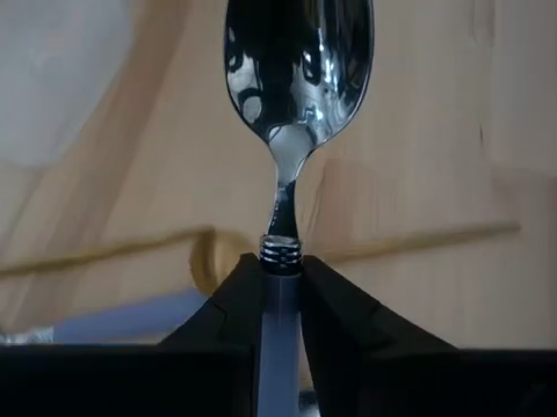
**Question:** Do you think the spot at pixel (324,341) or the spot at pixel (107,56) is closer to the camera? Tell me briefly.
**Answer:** The spot at pixel (324,341) is nearer.

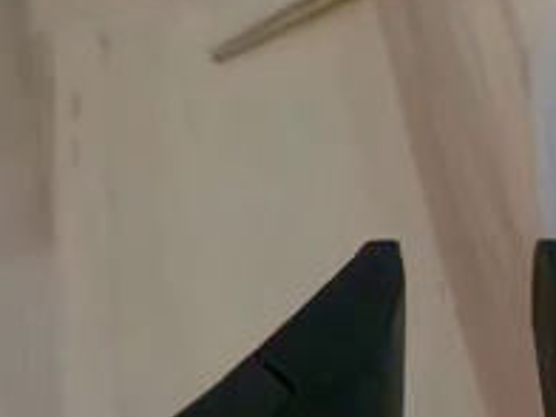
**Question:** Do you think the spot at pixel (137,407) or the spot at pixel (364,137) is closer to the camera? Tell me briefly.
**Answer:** The spot at pixel (137,407) is nearer.

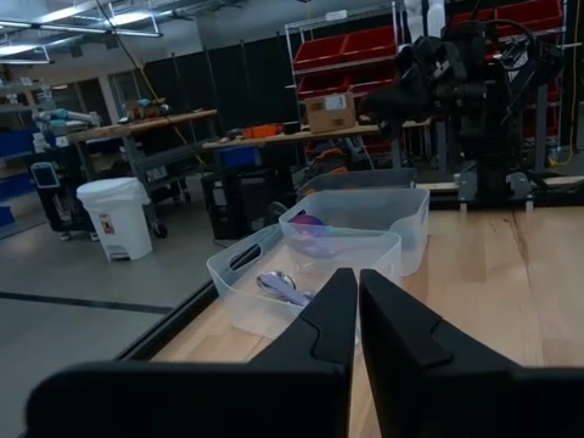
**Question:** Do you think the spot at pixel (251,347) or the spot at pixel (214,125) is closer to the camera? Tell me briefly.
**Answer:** The spot at pixel (251,347) is nearer.

